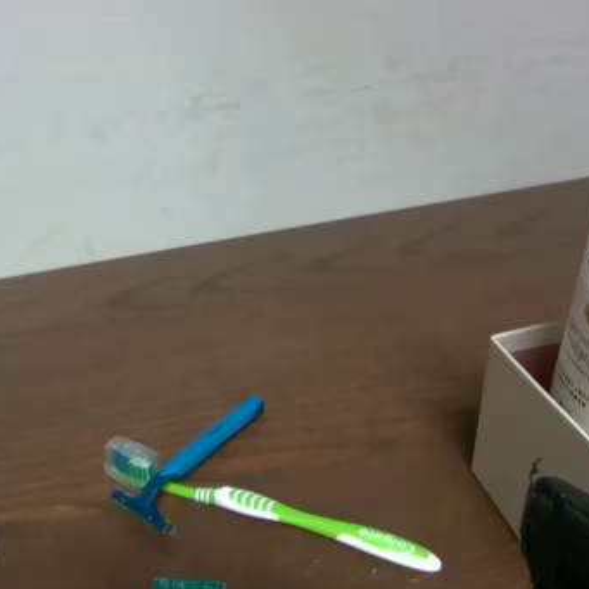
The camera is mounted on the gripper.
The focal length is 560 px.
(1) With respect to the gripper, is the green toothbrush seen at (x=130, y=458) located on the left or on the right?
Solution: left
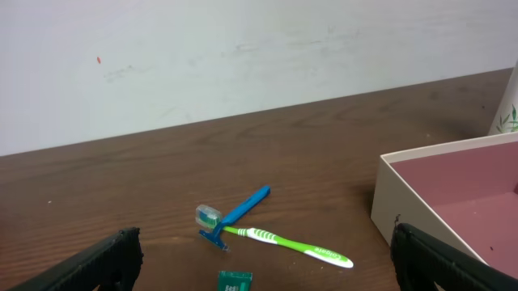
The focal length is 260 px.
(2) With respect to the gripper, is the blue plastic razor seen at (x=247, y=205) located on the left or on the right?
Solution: left
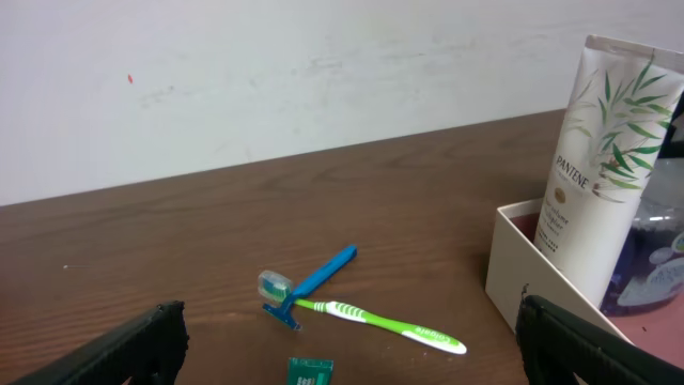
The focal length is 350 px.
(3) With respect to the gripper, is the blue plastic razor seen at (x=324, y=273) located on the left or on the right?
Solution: left
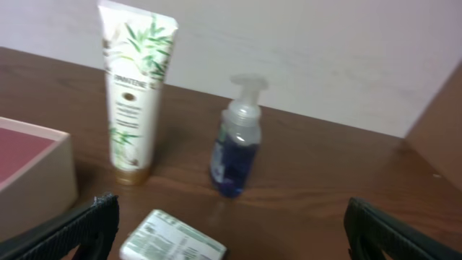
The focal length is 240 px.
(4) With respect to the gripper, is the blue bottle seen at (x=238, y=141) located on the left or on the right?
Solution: right
